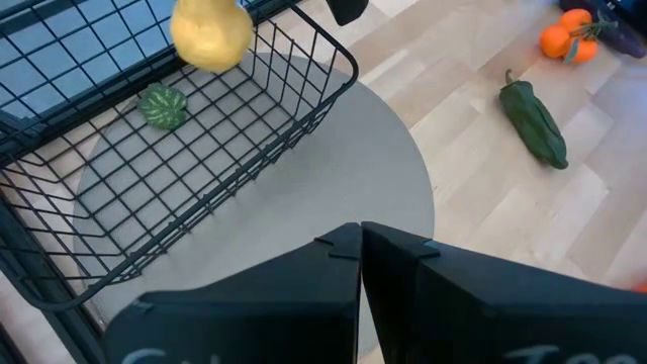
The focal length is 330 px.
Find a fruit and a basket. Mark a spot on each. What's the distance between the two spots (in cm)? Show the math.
Fruit: pixel (553, 39), depth ≈ 48.8 cm
Basket: pixel (113, 182), depth ≈ 33.9 cm
Gap in the image plane ≈ 60.5 cm
Depth gap = 48.8 − 33.9 = 14.9 cm
Total distance = √(gap in the image plane² + depth gap²) = √(60.5² + 14.9²) = 62.3 cm
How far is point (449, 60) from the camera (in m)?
0.466
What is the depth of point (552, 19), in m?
0.532
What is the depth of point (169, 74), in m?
0.392
